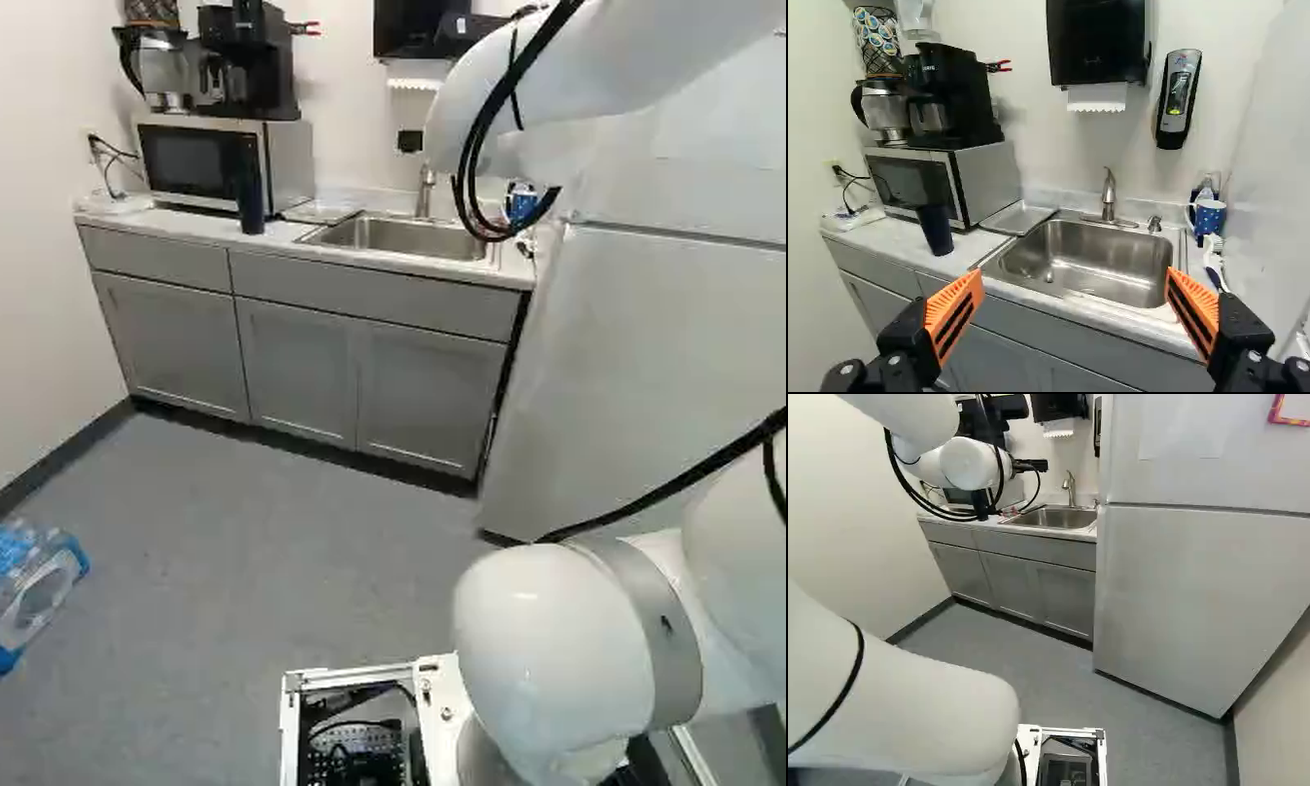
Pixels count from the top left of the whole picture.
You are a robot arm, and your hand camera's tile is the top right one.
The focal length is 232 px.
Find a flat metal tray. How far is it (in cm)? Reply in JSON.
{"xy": [1017, 219], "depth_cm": 97.8}
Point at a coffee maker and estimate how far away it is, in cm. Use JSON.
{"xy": [951, 96], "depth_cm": 80.8}
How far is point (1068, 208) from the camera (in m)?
1.079
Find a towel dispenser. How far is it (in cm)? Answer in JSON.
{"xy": [1100, 31], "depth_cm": 61.8}
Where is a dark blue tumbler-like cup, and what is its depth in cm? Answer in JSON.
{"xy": [933, 229], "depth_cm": 70.9}
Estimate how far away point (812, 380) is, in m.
0.969
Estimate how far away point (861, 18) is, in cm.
84.3
